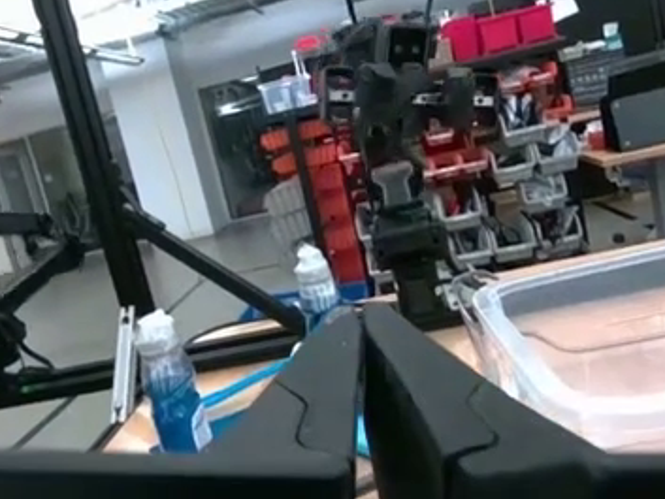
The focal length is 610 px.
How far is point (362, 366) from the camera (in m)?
0.084
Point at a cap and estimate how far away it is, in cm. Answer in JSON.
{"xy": [159, 341], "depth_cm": 46.2}
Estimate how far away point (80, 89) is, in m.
0.763
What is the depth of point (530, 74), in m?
2.209
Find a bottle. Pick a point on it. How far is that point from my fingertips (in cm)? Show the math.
Where the fingertips would meet: pixel (352, 328), depth ~ 10.9 cm
Bottle: pixel (179, 415), depth ~ 46.2 cm
Forward = object depth - fingertip depth = 46.2 - 10.9 = 35.3 cm
Right of the fingertips ~ -9.6 cm
Down from the fingertips ~ 12.6 cm
Distance = sqrt(forward**2 + right**2 + down**2) = sqrt(35.3**2 + (-9.6)**2 + 12.6**2) = 38.7 cm
